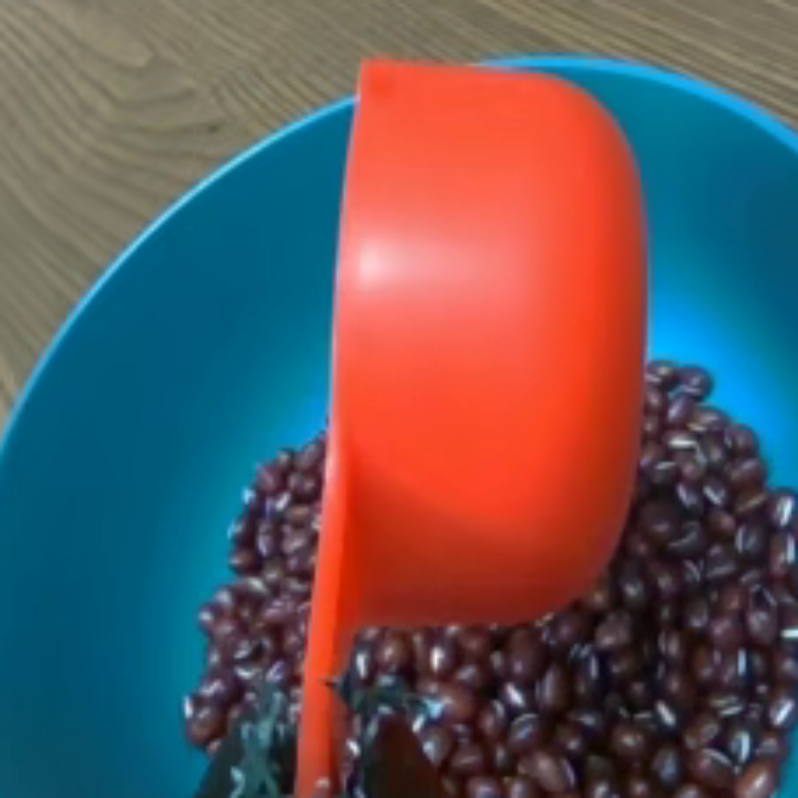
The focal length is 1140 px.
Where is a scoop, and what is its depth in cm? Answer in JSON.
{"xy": [488, 320], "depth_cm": 10.0}
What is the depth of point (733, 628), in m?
0.193
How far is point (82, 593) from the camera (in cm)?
22.5
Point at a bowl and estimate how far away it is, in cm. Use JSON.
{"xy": [176, 383], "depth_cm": 24.8}
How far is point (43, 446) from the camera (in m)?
0.227
